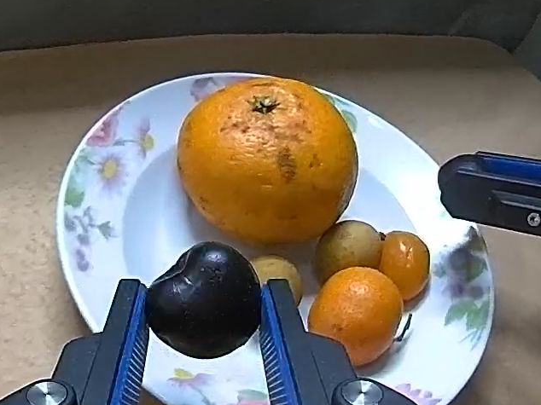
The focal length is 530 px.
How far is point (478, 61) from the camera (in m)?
0.379
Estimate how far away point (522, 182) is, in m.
0.163
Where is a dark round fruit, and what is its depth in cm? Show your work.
Pixel: (202, 307)
Endpoints: (166, 343), (250, 263)
Size in the image = sqrt((250 - 166)^2 + (343 - 263)^2) = 116 px
Actual size: about 2.6 cm
Distance from the camera = focal length * actual size / size in the image = 530 * 2.6 / 116 = 11.9 cm
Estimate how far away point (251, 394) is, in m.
0.157
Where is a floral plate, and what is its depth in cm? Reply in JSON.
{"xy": [126, 214], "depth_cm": 20.3}
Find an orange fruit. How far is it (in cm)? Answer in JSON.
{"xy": [264, 149], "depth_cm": 18.6}
